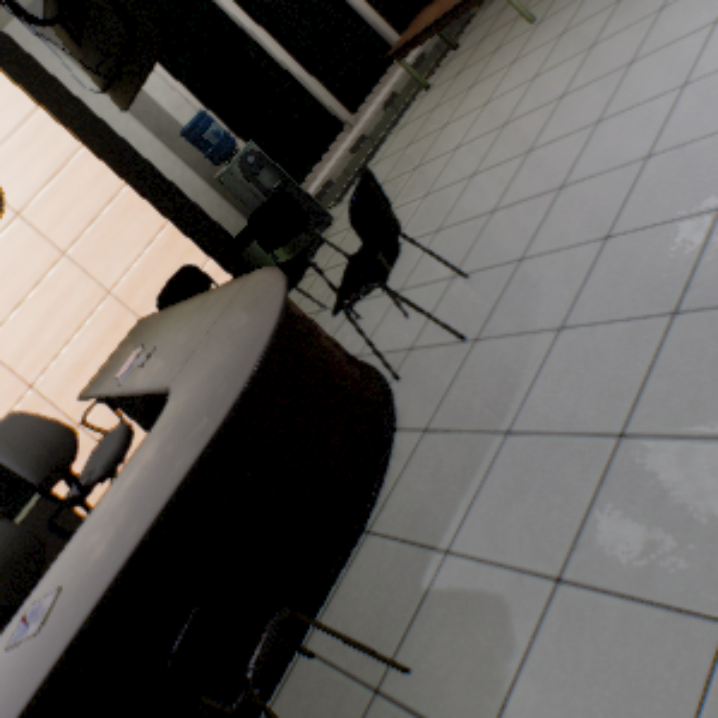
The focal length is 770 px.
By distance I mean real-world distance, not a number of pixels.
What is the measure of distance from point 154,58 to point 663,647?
3.24 meters

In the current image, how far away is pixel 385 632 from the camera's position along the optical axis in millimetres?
2859

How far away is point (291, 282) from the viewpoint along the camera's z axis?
4795 mm

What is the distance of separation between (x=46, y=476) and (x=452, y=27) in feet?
21.5

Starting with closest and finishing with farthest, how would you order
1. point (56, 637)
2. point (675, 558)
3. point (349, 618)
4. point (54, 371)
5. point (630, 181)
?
point (675, 558), point (56, 637), point (349, 618), point (630, 181), point (54, 371)

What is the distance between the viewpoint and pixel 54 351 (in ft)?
19.6

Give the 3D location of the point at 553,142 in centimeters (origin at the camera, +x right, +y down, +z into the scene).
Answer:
(108, -125, 450)

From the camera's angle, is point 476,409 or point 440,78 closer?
point 476,409

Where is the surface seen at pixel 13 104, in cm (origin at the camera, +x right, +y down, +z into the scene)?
(-291, -214, 587)

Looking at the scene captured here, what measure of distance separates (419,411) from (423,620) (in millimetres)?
1078

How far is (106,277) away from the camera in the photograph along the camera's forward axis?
6233mm

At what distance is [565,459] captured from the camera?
2773 mm

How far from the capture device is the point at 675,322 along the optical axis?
2814 millimetres

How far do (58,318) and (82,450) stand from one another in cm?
108

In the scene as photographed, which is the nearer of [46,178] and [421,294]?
[421,294]

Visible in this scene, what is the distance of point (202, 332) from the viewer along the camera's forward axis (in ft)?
13.8

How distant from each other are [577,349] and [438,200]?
2408 millimetres

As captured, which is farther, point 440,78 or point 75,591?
point 440,78

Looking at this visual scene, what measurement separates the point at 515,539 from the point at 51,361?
4.42 meters

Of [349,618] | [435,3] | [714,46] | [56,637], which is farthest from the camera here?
[435,3]

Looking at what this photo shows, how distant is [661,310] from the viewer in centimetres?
290

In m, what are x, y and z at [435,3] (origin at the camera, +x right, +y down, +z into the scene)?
(0.75, -3.49, 7.34)

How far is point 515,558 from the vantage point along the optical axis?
2652 millimetres
